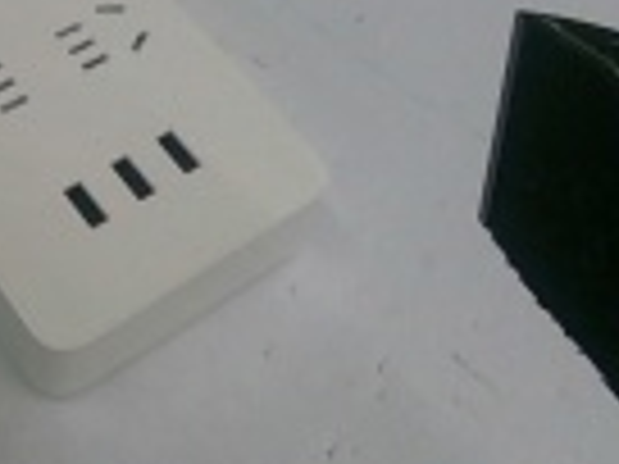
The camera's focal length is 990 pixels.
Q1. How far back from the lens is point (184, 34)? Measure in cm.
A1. 25.4

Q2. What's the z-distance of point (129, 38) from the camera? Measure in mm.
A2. 250

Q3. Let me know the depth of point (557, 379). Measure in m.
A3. 0.272

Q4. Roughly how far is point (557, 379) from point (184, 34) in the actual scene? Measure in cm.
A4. 12.7

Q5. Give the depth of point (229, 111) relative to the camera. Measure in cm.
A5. 24.6

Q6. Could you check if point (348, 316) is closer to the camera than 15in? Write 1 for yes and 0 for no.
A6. 1

